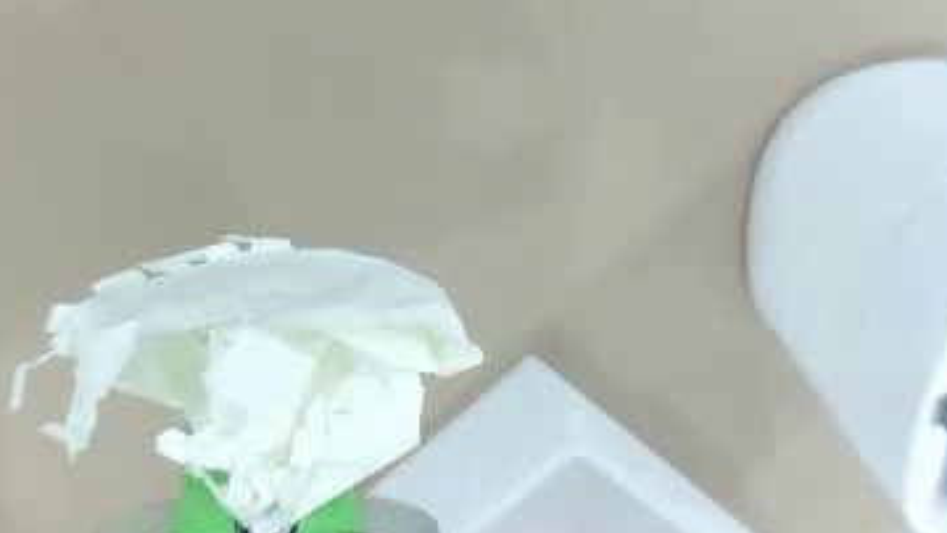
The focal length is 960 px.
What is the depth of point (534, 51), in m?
0.327
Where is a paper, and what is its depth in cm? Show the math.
Pixel: (291, 354)
Edges: (90, 298), (419, 441)
Size in the image = sqrt((419 - 90)^2 + (441 - 298)^2) = 359 px
True size ≈ 4.8 cm
Distance from the camera = focal length * true size / size in the image = 960 * 4.8 / 359 = 12.8 cm
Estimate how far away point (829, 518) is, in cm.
45.3
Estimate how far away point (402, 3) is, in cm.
31.5
